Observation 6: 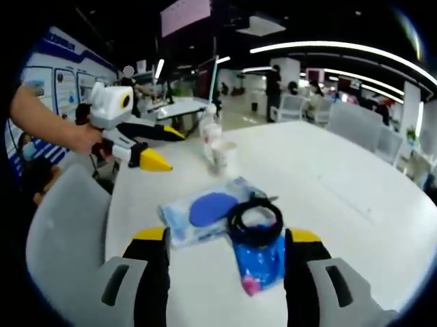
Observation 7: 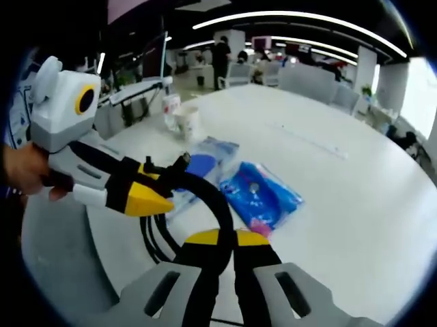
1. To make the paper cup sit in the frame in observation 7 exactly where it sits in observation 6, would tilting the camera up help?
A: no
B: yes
B
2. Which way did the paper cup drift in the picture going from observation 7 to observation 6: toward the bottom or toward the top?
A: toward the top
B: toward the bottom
B
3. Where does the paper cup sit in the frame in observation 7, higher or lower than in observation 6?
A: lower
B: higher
B
